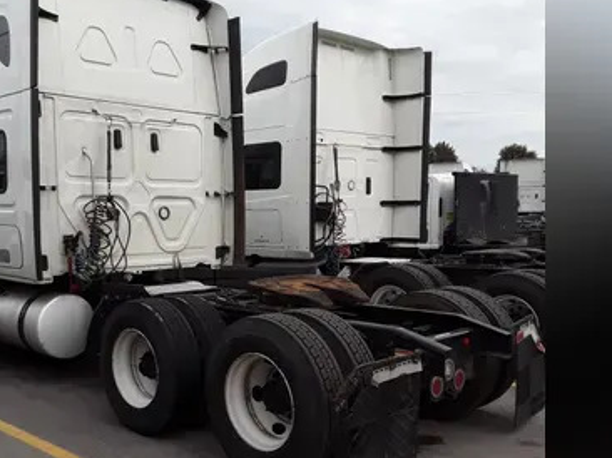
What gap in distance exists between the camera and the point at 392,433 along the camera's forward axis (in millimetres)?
4377

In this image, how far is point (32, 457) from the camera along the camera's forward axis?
4870mm

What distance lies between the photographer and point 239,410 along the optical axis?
4707 mm

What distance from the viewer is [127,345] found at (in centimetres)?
574

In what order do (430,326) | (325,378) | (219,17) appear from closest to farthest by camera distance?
(325,378)
(430,326)
(219,17)

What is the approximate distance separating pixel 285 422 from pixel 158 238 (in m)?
3.09

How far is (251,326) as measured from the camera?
182 inches

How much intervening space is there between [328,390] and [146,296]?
2.57 metres

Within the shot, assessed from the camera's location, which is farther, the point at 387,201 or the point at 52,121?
the point at 387,201

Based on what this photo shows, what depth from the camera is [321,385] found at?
417 centimetres

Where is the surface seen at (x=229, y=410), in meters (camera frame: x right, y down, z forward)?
(-0.49, 1.18, 4.67)

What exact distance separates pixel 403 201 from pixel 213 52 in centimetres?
416

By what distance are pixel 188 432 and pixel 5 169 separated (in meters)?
3.13

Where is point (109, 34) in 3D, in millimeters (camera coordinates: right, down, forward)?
(-1845, -1828, 6828)

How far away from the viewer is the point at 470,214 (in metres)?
12.3

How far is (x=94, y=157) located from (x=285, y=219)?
10.5ft

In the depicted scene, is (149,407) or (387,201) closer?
(149,407)

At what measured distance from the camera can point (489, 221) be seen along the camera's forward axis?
40.7ft

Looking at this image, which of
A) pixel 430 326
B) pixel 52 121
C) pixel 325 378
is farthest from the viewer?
pixel 52 121

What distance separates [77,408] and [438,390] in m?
3.20

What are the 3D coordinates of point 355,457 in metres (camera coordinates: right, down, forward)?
(0.29, 1.32, 4.18)

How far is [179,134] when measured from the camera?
7329 mm

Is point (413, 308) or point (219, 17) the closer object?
point (413, 308)
